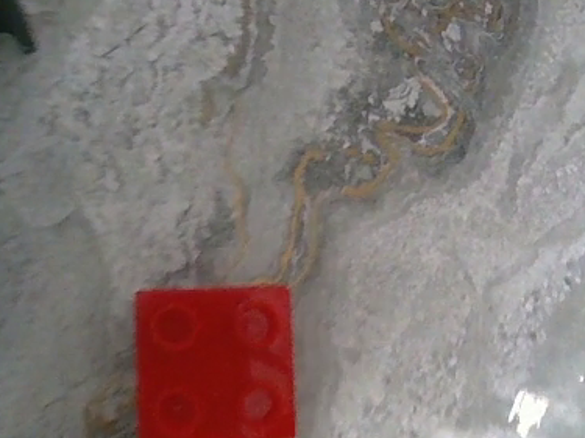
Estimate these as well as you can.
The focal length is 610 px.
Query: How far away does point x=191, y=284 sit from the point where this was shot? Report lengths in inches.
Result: 5.5 in
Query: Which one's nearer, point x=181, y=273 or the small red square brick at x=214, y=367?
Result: the small red square brick at x=214, y=367
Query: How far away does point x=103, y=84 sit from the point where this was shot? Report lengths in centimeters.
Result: 14.6 cm
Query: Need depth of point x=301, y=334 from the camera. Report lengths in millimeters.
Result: 143 mm
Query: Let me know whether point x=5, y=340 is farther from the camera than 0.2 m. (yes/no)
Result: no
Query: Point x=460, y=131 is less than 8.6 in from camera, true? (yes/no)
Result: yes
